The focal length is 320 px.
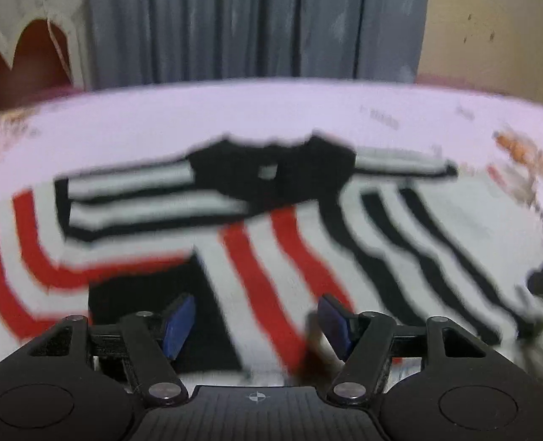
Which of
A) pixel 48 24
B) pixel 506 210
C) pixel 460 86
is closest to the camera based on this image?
pixel 506 210

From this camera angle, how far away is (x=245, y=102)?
353mm

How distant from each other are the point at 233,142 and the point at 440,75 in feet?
5.93

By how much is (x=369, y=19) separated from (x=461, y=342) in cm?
147.4

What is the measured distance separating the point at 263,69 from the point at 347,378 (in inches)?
58.06

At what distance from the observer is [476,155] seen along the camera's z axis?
31.6 centimetres

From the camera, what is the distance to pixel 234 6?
1128 millimetres

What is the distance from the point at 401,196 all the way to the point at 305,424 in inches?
8.66

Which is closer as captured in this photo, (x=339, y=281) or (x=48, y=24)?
(x=339, y=281)

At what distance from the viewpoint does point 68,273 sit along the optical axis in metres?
0.16

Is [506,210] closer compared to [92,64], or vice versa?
[506,210]

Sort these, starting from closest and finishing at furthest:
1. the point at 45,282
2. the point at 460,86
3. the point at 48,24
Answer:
the point at 45,282
the point at 48,24
the point at 460,86

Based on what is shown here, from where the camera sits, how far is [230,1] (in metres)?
1.11

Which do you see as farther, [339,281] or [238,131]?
[238,131]

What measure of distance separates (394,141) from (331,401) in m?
0.30

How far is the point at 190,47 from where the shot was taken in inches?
47.41

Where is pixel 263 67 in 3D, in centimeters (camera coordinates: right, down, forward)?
(-3.2, -70.8, 133.2)

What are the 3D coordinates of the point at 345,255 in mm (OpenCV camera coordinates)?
(46, 21, 189)

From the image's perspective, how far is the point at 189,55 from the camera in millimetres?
1226

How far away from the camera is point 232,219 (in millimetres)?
204

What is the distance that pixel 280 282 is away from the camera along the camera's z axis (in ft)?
0.56

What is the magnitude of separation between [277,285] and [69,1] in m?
1.53

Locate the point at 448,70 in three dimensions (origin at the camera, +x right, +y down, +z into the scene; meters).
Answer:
(1.067, -0.899, 1.504)
